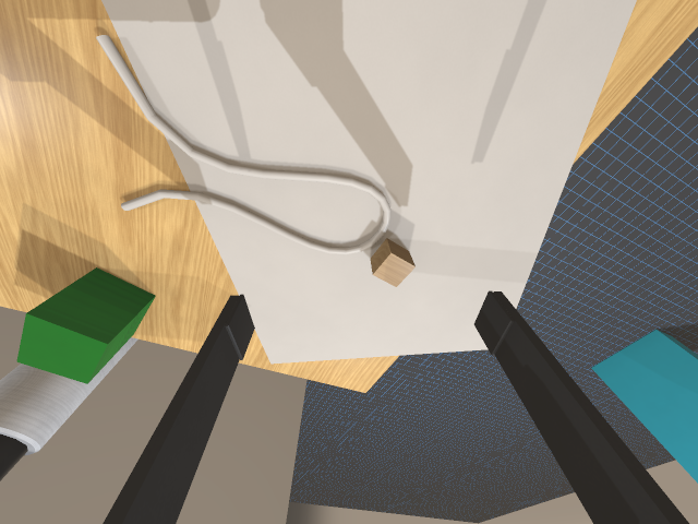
(1) Tell me the distance from the viewpoint to the block at x=392, y=263.
Solution: The block at x=392, y=263 is at a depth of 14.7 centimetres.
(2) I want the depth gap: how far behind the spot at pixel x=310, y=129 is the spot at pixel x=642, y=153?
Solution: The additional distance from the camera to the spot at pixel x=642, y=153, beyond the spot at pixel x=310, y=129, is 75.8 centimetres.
(3) What's the extra depth of the spot at pixel x=418, y=429 beyond the spot at pixel x=585, y=217?
Solution: The depth gap between the spot at pixel x=585, y=217 and the farther spot at pixel x=418, y=429 is 109.8 centimetres.
